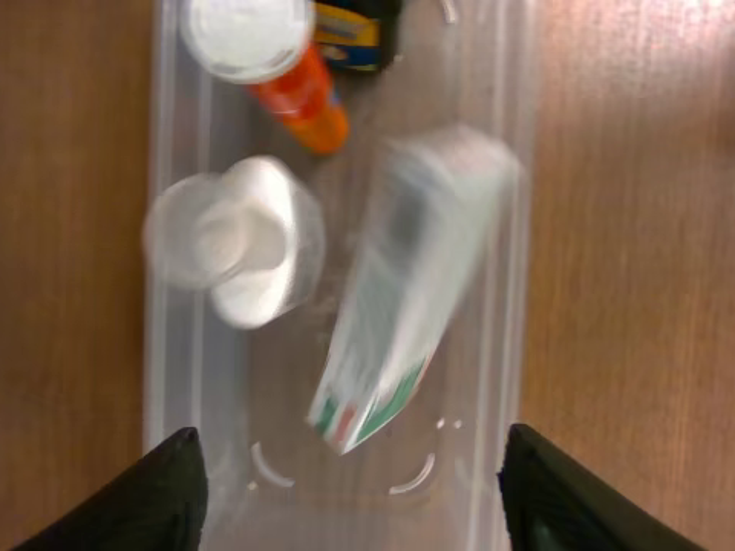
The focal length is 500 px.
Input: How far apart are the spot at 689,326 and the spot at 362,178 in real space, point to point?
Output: 196mm
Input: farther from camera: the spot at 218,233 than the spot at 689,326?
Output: no
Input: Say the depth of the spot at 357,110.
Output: 273mm
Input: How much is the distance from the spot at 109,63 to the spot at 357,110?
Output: 144mm
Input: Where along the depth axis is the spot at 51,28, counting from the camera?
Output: 279mm
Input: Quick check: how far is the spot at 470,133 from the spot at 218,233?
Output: 181mm
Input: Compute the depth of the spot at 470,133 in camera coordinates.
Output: 271mm
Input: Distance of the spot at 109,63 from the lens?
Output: 278mm
